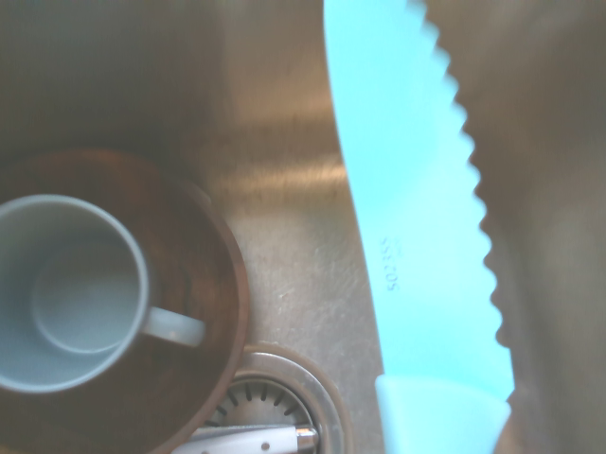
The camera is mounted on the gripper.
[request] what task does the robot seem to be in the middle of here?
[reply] probably clearing or washing dishes
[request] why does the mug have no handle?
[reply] it does have one, on its right side
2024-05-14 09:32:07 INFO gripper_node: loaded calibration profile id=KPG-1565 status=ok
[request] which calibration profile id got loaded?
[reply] KPG-1565
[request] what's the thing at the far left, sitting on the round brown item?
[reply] It's a light-coloured mug with a handle.
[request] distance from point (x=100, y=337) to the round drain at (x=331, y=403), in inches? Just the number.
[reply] 5.6
